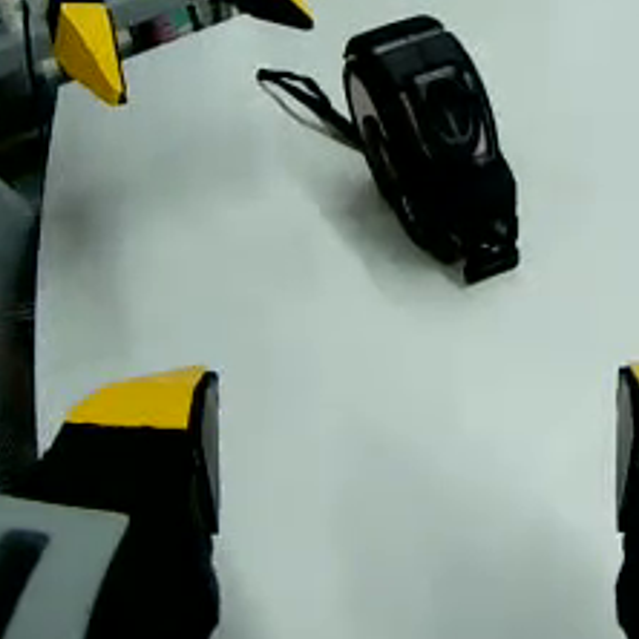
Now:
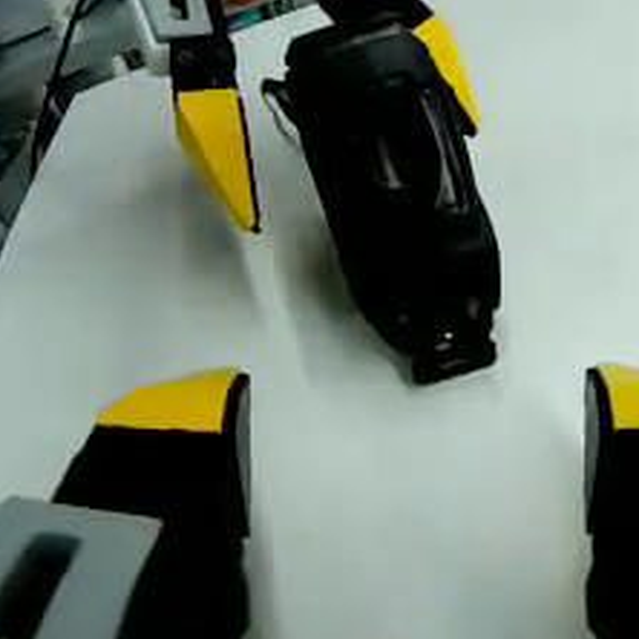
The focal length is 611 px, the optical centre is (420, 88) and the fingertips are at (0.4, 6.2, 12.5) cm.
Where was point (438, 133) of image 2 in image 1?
[481, 104]
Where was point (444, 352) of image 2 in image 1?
[485, 260]
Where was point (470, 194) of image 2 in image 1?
[496, 148]
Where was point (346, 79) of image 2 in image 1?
[399, 68]
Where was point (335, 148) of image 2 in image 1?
[397, 116]
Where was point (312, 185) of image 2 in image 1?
[355, 156]
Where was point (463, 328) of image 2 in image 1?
[495, 241]
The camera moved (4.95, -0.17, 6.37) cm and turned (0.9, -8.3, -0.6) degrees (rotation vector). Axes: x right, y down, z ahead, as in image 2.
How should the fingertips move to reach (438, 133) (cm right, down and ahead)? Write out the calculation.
Match in image 1: (481, 104)
Lens distortion: small
With the camera's turn undone = (481, 104) rotated by (-0.9, 8.3, 0.6) degrees = (572, 115)
Disparity in x = 572 − 438 = 134 px
Pixels from centre = 572 − 420 = 152 px
Depth = (focal length × move right − pixels from centre × move ahead) / disparity = (611 × 4.95 − 152 × 6.37) / 134 = (3024.45 − 968.24) / 134 = 2056.21 / 134 = 15.3 cm
Right of the camera = (x − centre x) × depth / focal length = (438 − 420) × 15.3 / 611 = 0.5 cm
Down from the camera = (y − centre y) × depth / focal length = (133 − 88) × 15.3 / 611 = 1.1 cm
From the fingertips = (right, down, depth) − fingertips = (0.5, 1.1, 15.3) − (0.4, 6.2, 12.5) = (0.1, -5.1, 2.8) cm
Would the fingertips close on that exact spot? no
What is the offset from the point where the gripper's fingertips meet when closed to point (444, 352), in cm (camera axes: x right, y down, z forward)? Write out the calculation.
Match in image 1: (485, 260)
Lens distortion: significant, but it mostly cancels in the depth
With the camera's turn undone = (485, 260) rotated by (-0.9, 8.3, 0.6) degrees = (575, 276)
Disparity in x = 575 − 444 = 131 px
Pixels from centre = 575 − 420 = 155 px
Depth = (focal length × move right − pixels from centre × move ahead) / disparity = (611 × 4.95 − 155 × 6.37) / 131 = (3024.45 − 987.35) / 131 = 2037.1 / 131 = 15.6 cm
Right of the camera ≈ 0.6 cm
Down from the camera ≈ 7.2 cm
From the fingertips = (right, down, depth) − fingertips = (0.6, 7.2, 15.6) − (0.4, 6.2, 12.5) = (0.2, 1.0, 3.1) cm
Would the fingertips close on that exact spot? no
